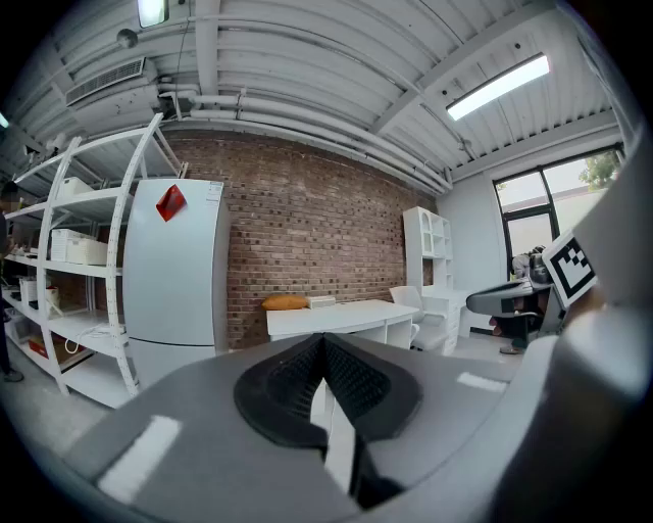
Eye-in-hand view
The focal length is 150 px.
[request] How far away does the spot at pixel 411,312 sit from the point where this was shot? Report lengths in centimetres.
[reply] 120.8
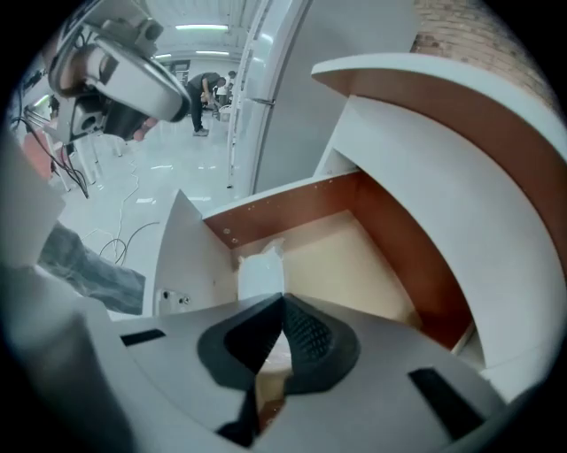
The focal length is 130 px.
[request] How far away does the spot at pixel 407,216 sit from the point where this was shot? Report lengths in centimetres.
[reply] 15.0
